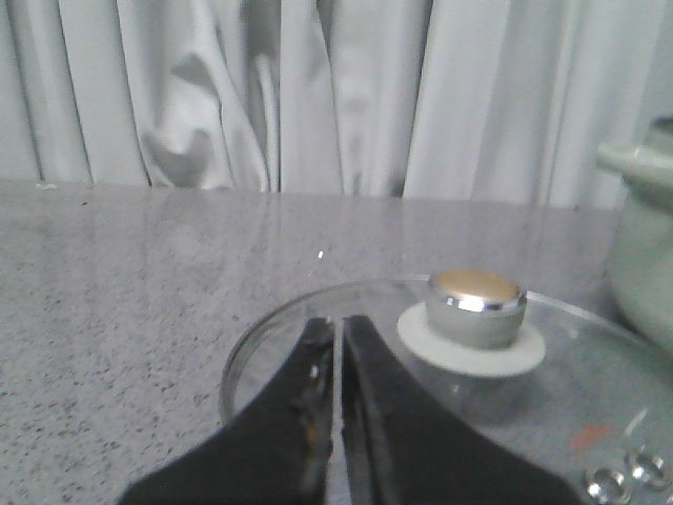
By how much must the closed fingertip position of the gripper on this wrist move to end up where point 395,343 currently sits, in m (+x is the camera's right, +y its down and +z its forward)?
(0.036, 0.036, 0.201)

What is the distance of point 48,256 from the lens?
420 millimetres

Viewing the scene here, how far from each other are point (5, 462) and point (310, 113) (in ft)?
1.545

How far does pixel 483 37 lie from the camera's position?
580 millimetres

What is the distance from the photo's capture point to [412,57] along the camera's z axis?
60.0 cm

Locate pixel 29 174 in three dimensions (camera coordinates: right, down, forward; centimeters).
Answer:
(-36.9, -6.9, 63.0)

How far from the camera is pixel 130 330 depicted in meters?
0.319

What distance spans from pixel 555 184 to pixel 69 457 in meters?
0.585

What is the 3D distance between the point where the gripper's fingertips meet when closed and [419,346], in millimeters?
135

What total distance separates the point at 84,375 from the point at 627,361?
0.307 m

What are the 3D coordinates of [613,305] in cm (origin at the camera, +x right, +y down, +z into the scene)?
(20.3, 5.4, 38.4)

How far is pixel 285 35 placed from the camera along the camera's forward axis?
1.909 feet

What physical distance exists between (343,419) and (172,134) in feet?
1.828

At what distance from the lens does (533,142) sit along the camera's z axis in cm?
63.0

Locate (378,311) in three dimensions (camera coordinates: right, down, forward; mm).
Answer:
(28, 55, 357)

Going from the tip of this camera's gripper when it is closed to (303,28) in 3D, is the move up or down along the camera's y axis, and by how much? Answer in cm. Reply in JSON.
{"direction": "up", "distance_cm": 25.7}

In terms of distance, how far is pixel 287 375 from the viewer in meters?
0.085

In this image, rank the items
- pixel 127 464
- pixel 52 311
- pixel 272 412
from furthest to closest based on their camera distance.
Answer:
1. pixel 52 311
2. pixel 127 464
3. pixel 272 412

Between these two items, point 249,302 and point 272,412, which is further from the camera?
point 249,302

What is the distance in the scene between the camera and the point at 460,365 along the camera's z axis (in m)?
0.232

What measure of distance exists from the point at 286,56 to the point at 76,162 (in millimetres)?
282

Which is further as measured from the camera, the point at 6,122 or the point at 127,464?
the point at 6,122

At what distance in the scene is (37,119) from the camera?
2.009 ft

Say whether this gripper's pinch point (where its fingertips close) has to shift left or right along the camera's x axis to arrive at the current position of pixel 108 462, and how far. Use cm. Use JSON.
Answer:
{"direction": "left", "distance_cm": 9.5}

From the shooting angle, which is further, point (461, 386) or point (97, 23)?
point (97, 23)

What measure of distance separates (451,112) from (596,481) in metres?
0.459

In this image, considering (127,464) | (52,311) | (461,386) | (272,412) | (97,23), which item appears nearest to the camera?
(272,412)
